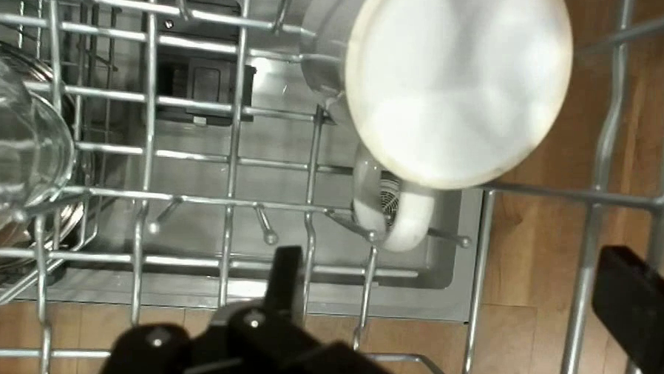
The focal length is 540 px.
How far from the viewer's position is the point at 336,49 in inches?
7.46

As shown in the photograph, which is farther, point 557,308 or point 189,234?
point 557,308

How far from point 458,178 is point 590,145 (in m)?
0.866

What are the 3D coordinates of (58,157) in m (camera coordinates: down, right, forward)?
(-0.013, -0.121, 0.247)

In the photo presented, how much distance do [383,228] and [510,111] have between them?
7.5 cm

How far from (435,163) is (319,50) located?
7.1cm

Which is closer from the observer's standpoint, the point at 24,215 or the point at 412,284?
the point at 24,215

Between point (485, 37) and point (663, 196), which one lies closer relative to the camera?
point (663, 196)

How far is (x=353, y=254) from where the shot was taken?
68.2 centimetres

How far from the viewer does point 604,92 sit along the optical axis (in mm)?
947

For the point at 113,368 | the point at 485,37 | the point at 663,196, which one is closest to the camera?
the point at 113,368

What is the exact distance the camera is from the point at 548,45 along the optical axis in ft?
0.592

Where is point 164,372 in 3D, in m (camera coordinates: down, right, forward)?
(0.033, -0.030, 0.096)

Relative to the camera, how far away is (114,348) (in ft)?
0.343

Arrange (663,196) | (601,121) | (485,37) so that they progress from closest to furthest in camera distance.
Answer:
(663,196)
(485,37)
(601,121)

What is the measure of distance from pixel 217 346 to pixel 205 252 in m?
0.568

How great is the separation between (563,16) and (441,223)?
0.516m

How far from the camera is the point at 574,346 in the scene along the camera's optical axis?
7.11 inches

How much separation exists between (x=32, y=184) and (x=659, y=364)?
0.205 metres

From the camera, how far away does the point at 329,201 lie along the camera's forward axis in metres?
0.685

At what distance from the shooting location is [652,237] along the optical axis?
6.03 inches

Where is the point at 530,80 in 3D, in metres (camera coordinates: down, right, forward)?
(-0.036, 0.067, 0.183)

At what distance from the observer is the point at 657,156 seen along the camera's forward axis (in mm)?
971
